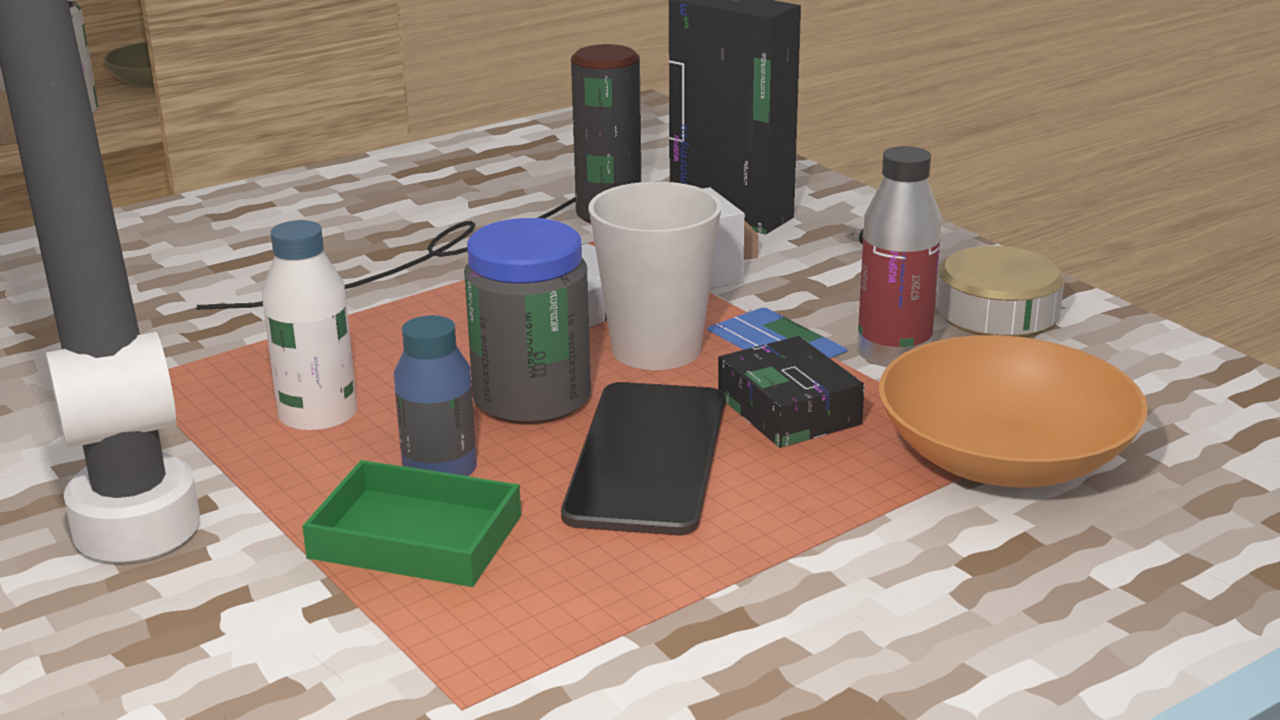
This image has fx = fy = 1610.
What's the z-distance of point 717,214 from the camera?
About 101.9 cm.

Please identify which of the tray located at 413,522 and point 749,296 is nearest the camera.
The tray located at 413,522.

Range to the can located at 999,291?
About 107.6 cm.

As seen in the photo, which lies farther from the camera: point 28,307 or the bowl located at 1012,408?
Point 28,307.

What distance separates point 97,217 from the camera?
About 83.8 cm.

Quick one: depth of the bottle located at 899,259?
About 102.1 cm.

Estimate how far from the lens point 44,150 is.
About 83.0 cm.

